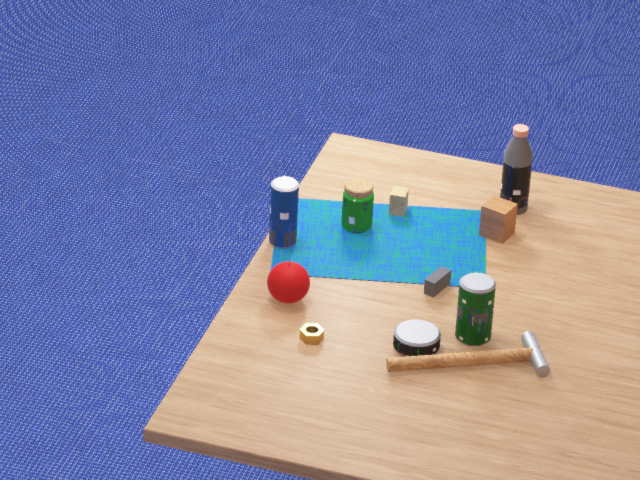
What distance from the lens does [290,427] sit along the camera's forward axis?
4635 millimetres

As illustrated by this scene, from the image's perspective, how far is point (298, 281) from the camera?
492.2 cm

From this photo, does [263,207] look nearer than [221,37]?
Yes

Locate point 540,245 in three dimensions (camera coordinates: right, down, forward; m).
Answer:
(0.427, 0.011, 5.173)

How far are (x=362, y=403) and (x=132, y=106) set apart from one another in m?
2.44

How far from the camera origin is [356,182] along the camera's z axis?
16.916 ft

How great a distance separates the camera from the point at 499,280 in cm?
506.1

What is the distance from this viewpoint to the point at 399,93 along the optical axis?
7110 millimetres

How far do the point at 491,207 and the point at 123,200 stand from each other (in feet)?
5.42

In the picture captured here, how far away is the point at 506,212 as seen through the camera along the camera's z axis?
16.862ft

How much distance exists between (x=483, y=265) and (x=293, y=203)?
1.253ft

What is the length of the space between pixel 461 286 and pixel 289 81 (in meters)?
2.40

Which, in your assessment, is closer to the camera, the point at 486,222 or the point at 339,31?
the point at 486,222

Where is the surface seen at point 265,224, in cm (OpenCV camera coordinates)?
(-13.3, -3.8, 652.3)

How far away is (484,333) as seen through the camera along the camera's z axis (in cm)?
485.7

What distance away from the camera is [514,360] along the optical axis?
4.82m

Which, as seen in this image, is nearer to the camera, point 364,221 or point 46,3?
point 364,221
